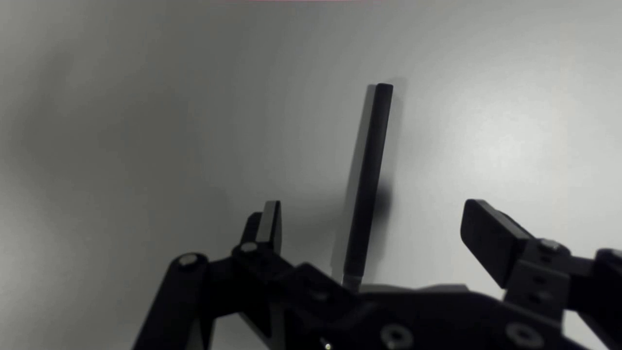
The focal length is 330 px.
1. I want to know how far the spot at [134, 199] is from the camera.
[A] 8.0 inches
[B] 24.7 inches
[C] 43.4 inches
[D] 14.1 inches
A
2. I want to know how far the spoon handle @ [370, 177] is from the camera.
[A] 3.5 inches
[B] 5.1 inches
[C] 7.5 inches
C
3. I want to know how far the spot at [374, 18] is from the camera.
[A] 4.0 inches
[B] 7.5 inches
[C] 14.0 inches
B
